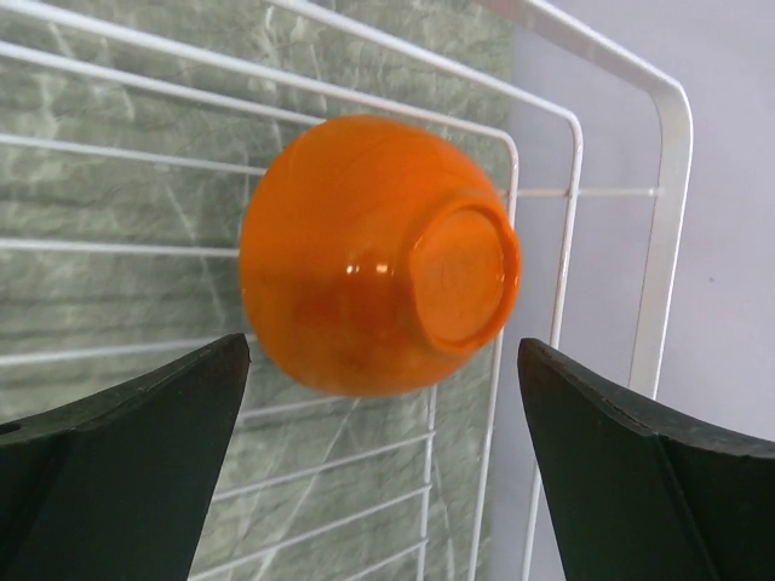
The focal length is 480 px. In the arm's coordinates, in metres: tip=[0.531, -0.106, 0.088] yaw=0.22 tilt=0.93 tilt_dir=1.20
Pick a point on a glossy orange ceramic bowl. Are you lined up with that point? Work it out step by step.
Glossy orange ceramic bowl: at (380, 247)
Spot straight below the gripper: (372, 344)
Error right in the image ≈ 0.002 m
Error up in the image ≈ 0.031 m
Image right, in the arm's axes = (cos(yaw), sin(yaw)) = (cos(0.22), sin(0.22)) = (0.976, 0.218)
Image up, in the arm's axes = (-sin(yaw), cos(yaw)) = (-0.218, 0.976)
Move = error right × image right + error up × image up = 0.002 × (0.976, 0.218) + 0.031 × (-0.218, 0.976) = (-0.005, 0.031) m
Goal = tip + move = (0.531, -0.106) + (-0.005, 0.031) = (0.526, -0.075) m
Distance to move = √((-0.005)² + 0.031²) = 0.031 m
Lined up (within 0.02 m)? 0.031 ≥ 0.02, so no
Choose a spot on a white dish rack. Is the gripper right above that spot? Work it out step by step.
White dish rack: at (673, 174)
Spot straight below the gripper: (372, 344)
Error right in the image ≈ 0.099 m
Error up in the image ≈ 0.056 m
Image right, in the arm's axes = (cos(yaw), sin(yaw)) = (cos(0.22), sin(0.22)) = (0.976, 0.218)
Image up, in the arm's axes = (-sin(yaw), cos(yaw)) = (-0.218, 0.976)
Move = error right × image right + error up × image up = 0.099 × (0.976, 0.218) + 0.056 × (-0.218, 0.976) = (0.084, 0.076) m
Goal = tip + move = (0.531, -0.106) + (0.084, 0.076) = (0.615, -0.030) m
Distance to move = √(0.084² + 0.076²) = 0.113 m
Lined up (within 0.02 m)? 0.113 ≥ 0.02, so no
